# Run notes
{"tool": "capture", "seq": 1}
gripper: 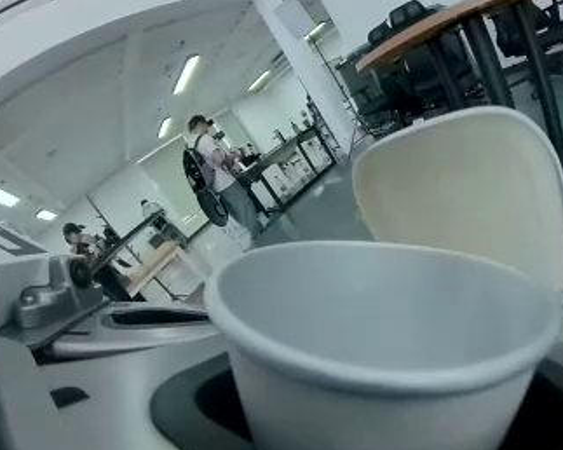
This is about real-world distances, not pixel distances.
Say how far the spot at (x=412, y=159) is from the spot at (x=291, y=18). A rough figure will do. 2.7 metres
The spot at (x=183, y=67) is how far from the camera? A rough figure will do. 3.6 metres
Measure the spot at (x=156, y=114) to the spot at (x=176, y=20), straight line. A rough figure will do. 3.0 metres
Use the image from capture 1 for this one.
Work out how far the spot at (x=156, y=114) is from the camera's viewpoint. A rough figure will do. 5.4 metres
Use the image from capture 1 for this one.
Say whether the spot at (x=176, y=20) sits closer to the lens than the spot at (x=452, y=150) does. no
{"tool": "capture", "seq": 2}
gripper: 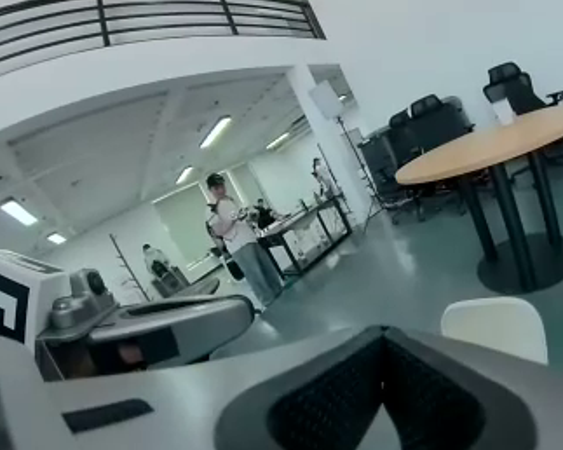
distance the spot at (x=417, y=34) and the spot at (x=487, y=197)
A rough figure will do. 2.2 metres
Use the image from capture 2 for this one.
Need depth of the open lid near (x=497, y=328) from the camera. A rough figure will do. 0.3 metres
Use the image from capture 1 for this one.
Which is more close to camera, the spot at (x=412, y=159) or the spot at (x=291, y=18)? the spot at (x=412, y=159)
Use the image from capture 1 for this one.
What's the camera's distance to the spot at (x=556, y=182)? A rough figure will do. 0.1 metres
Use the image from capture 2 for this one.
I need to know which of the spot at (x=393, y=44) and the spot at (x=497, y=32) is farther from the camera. the spot at (x=393, y=44)
